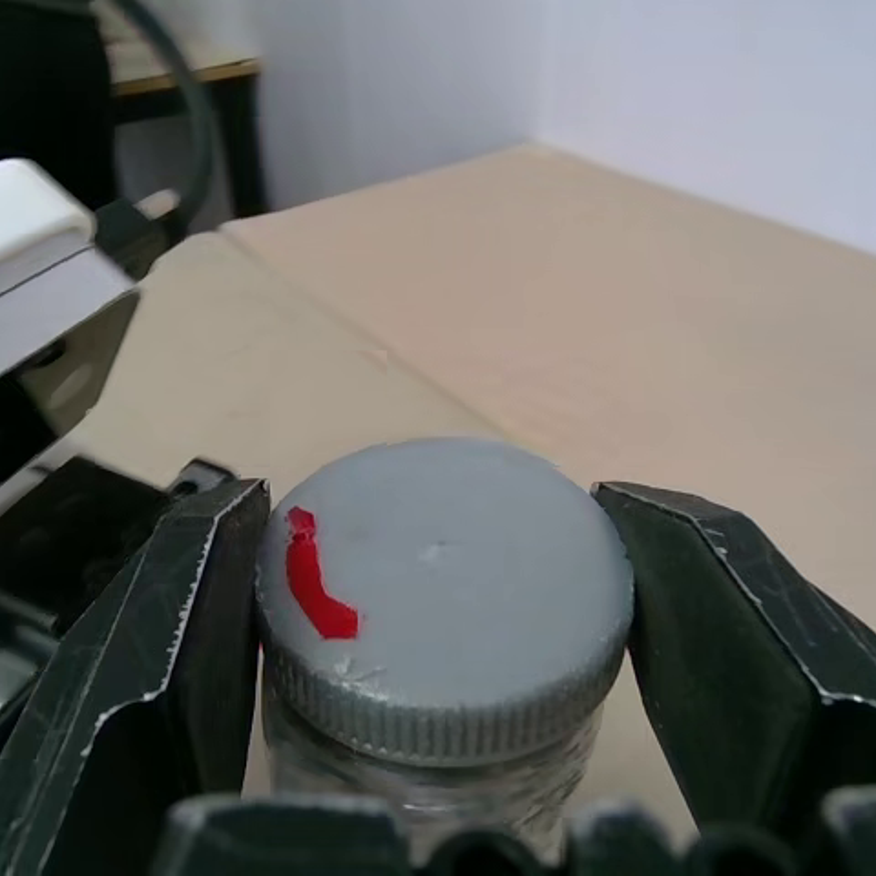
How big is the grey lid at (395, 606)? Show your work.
Physical size ≈ 4.3 cm
Edge pixels: (259, 618), (630, 587)
Apparent size = √((630 − 259)² + (618 − 587)²) = 372 px
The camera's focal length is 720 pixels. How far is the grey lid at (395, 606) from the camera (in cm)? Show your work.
Distance from the camera = focal length × physical size / apparent size = 720 × 4.3 / 372 = 8.3 cm
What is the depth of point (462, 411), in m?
0.417
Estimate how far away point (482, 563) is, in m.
0.085
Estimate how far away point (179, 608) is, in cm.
6.5
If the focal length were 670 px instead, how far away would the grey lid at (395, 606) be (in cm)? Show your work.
Distance from the camera = focal length × physical size / apparent size = 670 × 4.3 / 372 = 7.7 cm
